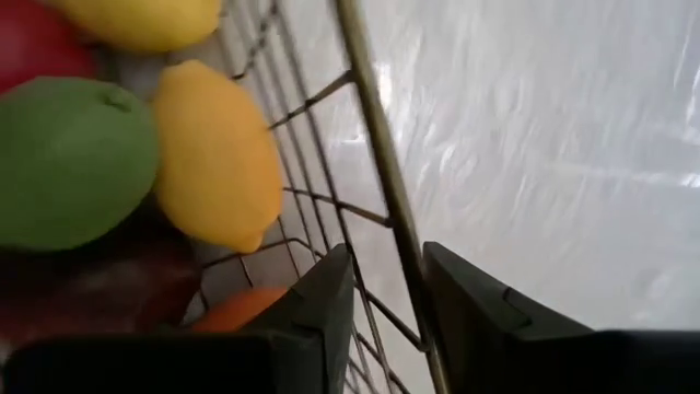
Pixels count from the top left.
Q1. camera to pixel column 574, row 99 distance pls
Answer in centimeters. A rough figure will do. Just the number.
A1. 23

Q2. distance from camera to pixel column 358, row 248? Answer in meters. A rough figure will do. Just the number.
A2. 0.21

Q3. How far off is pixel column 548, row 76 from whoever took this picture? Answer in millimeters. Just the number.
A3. 219

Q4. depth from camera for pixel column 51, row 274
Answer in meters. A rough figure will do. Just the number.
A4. 0.12

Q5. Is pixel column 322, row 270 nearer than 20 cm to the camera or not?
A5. Yes

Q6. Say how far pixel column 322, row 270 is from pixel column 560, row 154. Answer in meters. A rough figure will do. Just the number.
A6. 0.21

